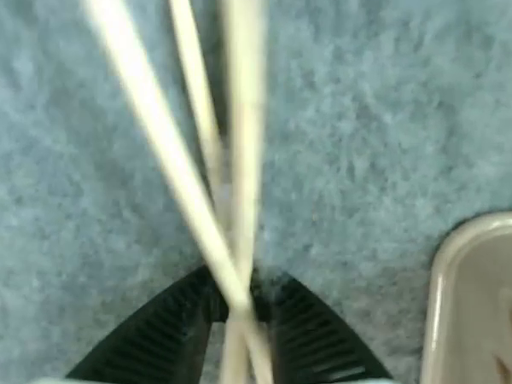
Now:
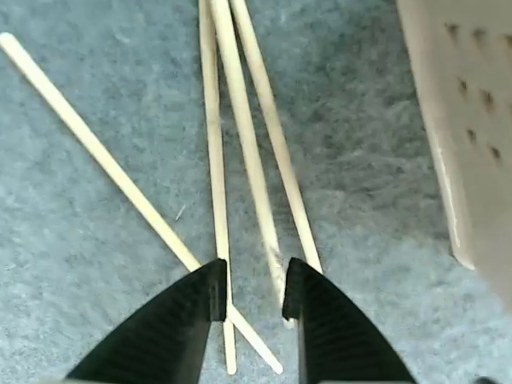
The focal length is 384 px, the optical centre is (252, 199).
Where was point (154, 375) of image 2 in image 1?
on the gripper
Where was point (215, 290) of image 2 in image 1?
on the gripper
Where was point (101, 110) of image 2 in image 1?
[69, 275]
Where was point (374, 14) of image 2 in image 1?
[409, 276]
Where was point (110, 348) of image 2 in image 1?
on the gripper
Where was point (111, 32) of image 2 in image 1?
[118, 203]
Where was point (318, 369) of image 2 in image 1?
on the gripper
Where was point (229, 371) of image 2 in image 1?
out of view
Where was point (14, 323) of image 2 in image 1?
out of view
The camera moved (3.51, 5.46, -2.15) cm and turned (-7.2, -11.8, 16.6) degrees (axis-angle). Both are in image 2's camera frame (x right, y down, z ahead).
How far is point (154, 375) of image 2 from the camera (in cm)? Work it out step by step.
In image 1: it moves with the camera, so can't triangulate
Depth: about 8.0 cm
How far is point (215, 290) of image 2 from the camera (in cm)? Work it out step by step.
In image 1: it moves with the camera, so can't triangulate
Depth: about 11.6 cm
